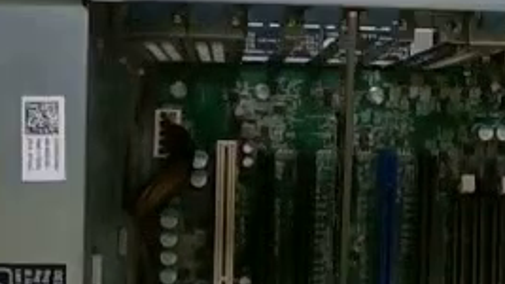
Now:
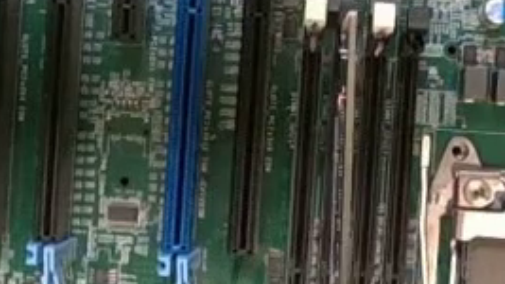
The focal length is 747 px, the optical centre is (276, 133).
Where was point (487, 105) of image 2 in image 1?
out of view
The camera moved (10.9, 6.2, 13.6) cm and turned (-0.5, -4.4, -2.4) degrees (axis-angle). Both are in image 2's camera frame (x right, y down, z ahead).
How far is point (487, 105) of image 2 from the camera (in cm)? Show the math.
Same point in image 1: out of view, so can't triangulate
Estimated depth ≈ 23.9 cm
